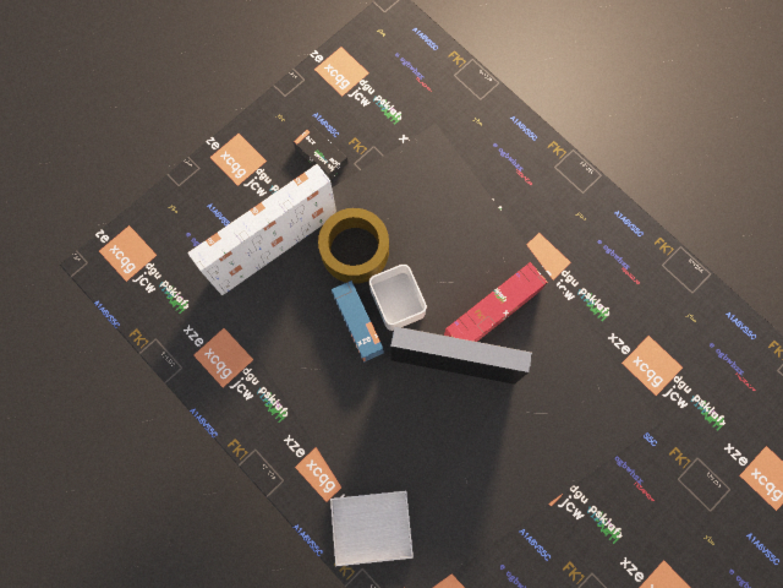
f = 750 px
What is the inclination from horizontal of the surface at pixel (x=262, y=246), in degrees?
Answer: 90
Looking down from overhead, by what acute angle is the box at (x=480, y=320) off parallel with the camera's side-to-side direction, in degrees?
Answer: 38
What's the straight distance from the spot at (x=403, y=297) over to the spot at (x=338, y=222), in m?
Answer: 0.149
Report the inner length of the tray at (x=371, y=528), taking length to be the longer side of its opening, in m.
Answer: 0.103
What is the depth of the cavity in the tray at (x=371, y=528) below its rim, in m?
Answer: 0.013
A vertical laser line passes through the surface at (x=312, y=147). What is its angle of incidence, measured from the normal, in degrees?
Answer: 1
